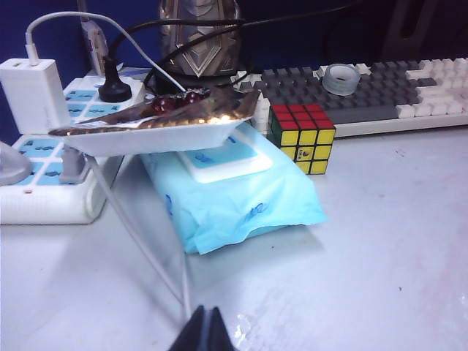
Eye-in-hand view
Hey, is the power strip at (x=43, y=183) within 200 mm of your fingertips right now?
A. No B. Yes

A.

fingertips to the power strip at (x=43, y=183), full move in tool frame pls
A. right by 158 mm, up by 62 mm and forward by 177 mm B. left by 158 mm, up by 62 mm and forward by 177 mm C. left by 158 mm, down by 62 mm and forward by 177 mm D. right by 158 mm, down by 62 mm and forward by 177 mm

C.

